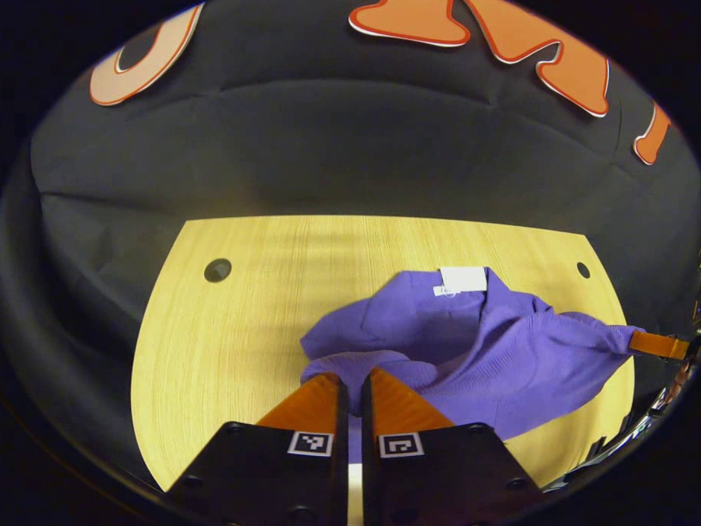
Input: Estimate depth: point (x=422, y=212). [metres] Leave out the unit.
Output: 0.460
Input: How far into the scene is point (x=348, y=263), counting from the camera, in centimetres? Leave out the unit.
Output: 41.8
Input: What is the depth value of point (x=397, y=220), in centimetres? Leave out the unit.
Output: 48.1
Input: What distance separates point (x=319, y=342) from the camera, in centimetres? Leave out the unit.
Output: 32.9
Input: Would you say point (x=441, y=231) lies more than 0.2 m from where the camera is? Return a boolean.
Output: True
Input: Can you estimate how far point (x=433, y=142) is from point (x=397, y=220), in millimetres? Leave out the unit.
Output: 215
